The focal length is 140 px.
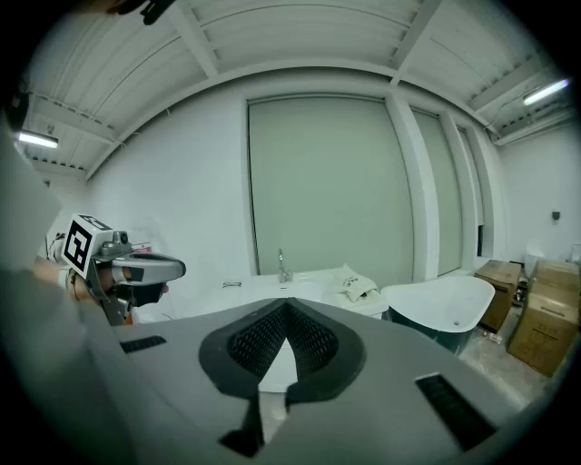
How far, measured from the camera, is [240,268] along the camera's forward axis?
1.033 metres

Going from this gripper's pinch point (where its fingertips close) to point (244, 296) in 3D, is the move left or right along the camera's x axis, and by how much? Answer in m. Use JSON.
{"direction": "left", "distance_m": 0.303}

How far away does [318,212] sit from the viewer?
1.153m

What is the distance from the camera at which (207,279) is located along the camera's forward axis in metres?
1.044

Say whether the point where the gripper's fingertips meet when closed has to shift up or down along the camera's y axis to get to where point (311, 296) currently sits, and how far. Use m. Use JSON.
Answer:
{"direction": "down", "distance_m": 0.359}

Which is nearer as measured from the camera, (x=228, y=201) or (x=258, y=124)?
(x=228, y=201)

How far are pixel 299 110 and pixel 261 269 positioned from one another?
1613 mm

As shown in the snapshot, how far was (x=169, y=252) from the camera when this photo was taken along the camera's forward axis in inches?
41.41

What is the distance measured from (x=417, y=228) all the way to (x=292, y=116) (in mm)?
1668

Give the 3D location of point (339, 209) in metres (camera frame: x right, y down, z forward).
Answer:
(0.434, -0.193, 1.146)

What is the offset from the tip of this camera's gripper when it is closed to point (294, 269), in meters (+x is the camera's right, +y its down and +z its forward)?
(0.046, 0.278, 1.066)

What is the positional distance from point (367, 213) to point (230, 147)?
4.359ft

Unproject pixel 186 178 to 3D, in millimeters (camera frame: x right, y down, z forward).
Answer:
(-932, -478, 1019)

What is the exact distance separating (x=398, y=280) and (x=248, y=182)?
1.752 metres

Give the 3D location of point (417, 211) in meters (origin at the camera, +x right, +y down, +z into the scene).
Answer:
(1.250, -0.200, 1.058)

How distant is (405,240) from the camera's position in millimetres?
1130

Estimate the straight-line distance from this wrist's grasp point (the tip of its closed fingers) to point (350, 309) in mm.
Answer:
653

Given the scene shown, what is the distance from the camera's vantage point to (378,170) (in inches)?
44.19

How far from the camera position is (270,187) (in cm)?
116.2

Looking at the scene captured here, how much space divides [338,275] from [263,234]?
0.686 metres

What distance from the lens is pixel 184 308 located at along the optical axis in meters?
1.063

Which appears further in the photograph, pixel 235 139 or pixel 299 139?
pixel 299 139

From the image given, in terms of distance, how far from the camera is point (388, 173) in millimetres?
1119

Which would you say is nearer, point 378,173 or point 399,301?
point 399,301

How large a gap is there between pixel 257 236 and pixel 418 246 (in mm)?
1573
